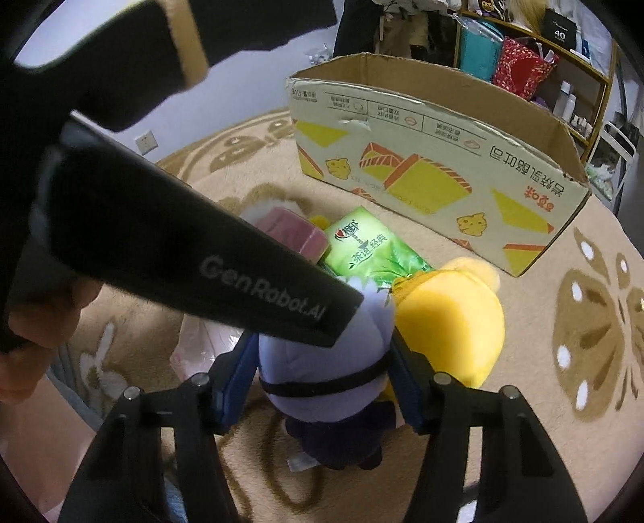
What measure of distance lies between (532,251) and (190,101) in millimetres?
1202

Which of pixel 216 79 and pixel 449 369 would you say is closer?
pixel 449 369

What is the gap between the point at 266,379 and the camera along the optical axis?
0.306 feet

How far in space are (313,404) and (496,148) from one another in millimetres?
167

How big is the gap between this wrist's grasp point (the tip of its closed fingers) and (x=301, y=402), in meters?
0.05

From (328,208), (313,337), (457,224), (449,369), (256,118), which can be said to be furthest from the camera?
(256,118)

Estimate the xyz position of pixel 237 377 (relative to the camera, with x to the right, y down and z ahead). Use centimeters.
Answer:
(-2.9, 3.9, 7.7)

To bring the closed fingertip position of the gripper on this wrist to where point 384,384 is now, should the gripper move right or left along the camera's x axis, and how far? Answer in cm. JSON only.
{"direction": "right", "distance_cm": 2.7}

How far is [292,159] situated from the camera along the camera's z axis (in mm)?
270

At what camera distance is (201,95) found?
0.79 meters

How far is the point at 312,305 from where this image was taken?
0.215 feet

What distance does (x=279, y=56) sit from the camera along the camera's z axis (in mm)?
833

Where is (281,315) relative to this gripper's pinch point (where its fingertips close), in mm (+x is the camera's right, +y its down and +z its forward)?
(-11, -24, -69)

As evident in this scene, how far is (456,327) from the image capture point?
11.1cm

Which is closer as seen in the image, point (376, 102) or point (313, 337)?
point (313, 337)

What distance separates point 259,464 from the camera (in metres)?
0.11

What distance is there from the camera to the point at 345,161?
0.20m

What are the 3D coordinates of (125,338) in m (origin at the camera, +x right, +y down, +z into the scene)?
(-0.170, 0.062, 0.159)

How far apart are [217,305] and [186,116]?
1177mm

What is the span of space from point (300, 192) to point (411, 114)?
0.14 metres

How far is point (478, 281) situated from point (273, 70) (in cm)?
124.1

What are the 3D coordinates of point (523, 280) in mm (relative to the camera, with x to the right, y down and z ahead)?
(178, 12, 165)

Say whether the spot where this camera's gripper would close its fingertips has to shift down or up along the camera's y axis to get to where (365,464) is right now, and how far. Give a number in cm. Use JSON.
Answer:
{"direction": "down", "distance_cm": 6.3}

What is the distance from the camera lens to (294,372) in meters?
0.09

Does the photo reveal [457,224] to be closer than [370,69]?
Yes

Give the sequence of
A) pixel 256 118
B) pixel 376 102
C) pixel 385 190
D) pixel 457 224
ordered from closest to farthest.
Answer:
1. pixel 376 102
2. pixel 457 224
3. pixel 385 190
4. pixel 256 118

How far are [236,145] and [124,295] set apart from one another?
26.2 cm
